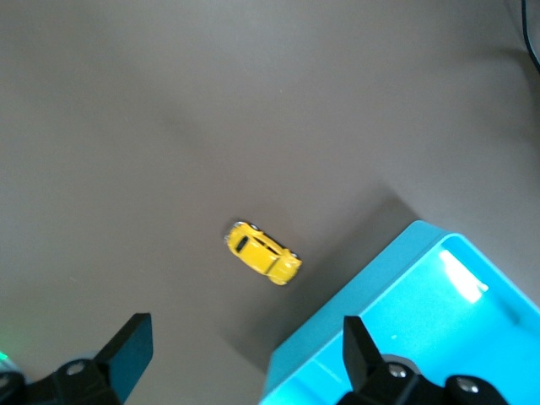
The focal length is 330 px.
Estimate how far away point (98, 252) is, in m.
0.479
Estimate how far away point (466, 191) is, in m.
0.432
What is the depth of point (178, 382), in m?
0.519
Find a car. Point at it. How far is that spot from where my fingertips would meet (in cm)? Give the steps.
Where the fingertips would meet: pixel (250, 322), depth ≈ 16.4 cm
Car: pixel (264, 252), depth ≈ 43.7 cm
Ahead = object depth − fingertip depth = 43.7 − 16.4 = 27.3 cm
Right of the fingertips ≈ 0.1 cm
Down from the fingertips ≈ 0.6 cm
Straight-line distance = √(ahead² + right² + down²) = √(27.3² + 0.1² + 0.6²) = 27.3 cm
